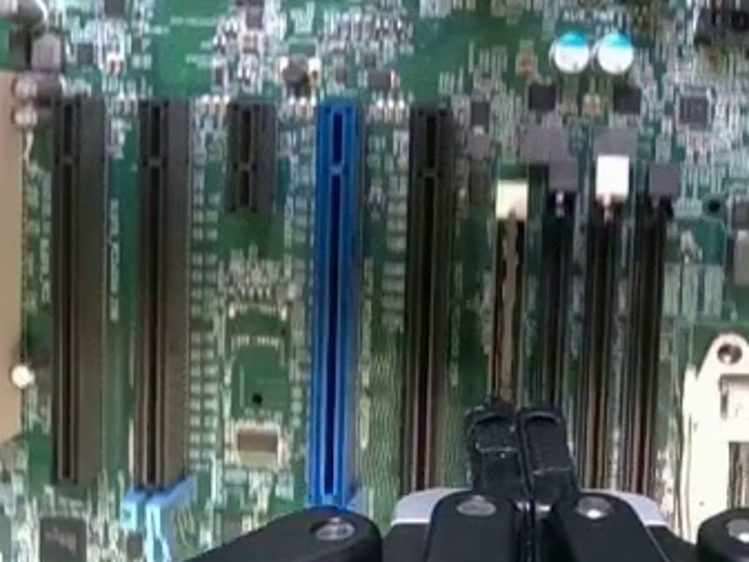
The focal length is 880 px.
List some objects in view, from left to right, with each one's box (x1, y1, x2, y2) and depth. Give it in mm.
1. white plastic connector: [496, 180, 529, 220]; 176 mm
2. white plastic connector: [593, 155, 631, 204]; 177 mm

